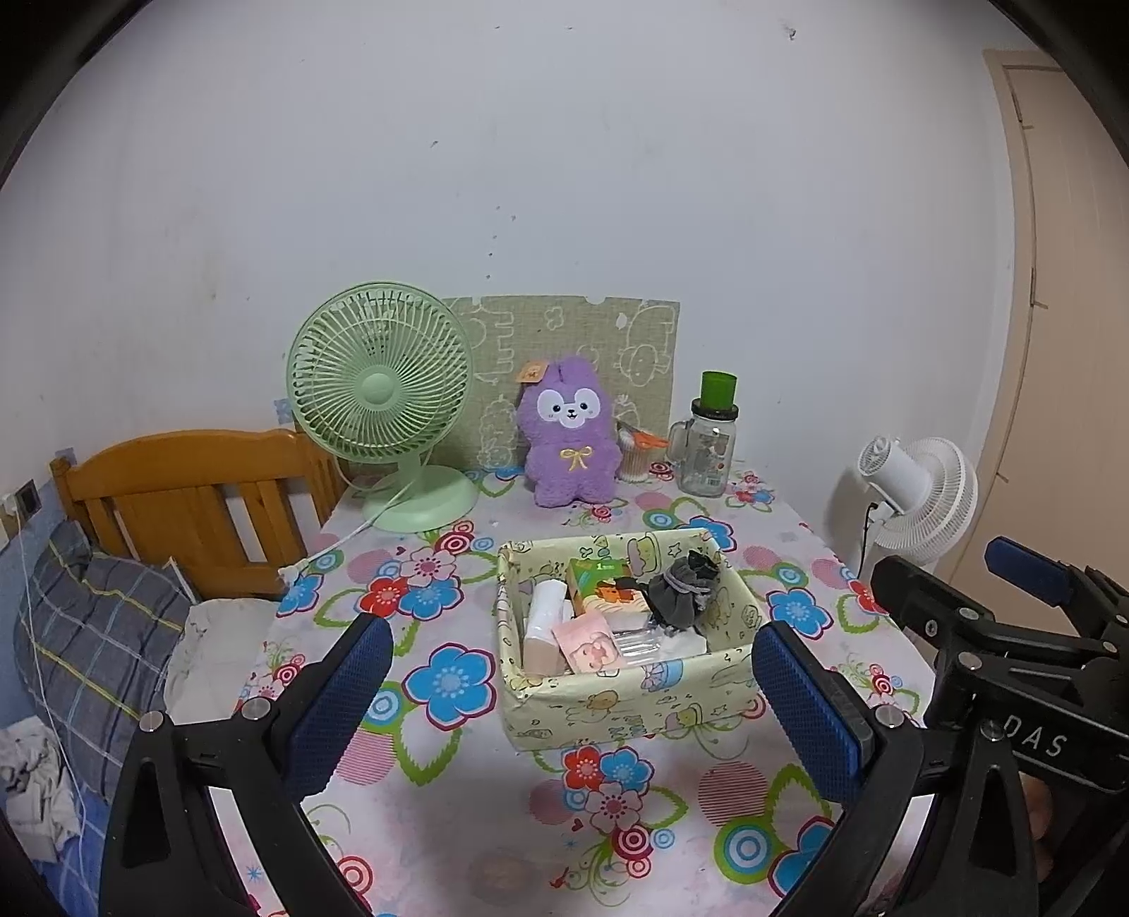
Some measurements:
The white fan at x=918, y=498, compared to the purple plush, appears on the right side in the image.
The displacement taking the purple plush at x=565, y=441 to the green patterned board at x=586, y=339, expressed in the camera's left/right, up/down and forward/back, is 3cm to the right, 17cm up and 5cm forward.
To reach the white fan at x=918, y=498, the pink pouch would have to move horizontally in the image, toward the right.
